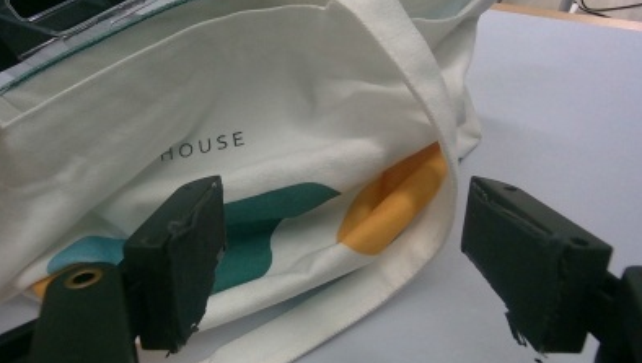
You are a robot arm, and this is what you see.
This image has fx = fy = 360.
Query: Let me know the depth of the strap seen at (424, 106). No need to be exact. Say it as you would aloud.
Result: Sixteen centimetres.
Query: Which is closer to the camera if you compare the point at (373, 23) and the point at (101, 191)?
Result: The point at (373, 23).
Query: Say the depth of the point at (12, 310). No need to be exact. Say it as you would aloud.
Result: Twenty-one centimetres.
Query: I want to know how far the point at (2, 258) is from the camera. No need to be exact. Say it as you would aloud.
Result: Eighteen centimetres.
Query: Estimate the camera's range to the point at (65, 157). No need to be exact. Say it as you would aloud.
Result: Seventeen centimetres.
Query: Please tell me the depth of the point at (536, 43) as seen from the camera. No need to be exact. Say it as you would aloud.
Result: Thirty-two centimetres.
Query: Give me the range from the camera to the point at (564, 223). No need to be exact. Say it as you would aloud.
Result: Seven centimetres.
